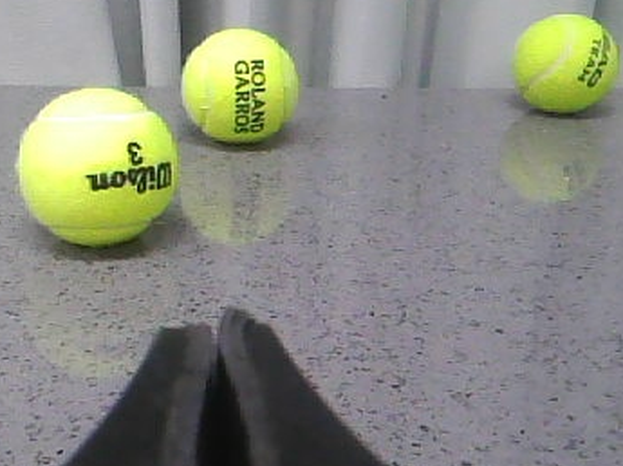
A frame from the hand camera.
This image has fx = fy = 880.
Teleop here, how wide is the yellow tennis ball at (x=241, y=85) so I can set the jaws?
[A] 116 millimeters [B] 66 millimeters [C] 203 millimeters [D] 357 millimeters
[B]
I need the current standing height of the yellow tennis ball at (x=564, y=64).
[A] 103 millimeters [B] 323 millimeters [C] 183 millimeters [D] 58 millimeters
[D]
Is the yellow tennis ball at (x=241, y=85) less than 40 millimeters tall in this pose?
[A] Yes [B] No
[B]
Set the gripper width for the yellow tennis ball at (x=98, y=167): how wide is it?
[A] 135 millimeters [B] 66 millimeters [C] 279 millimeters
[B]
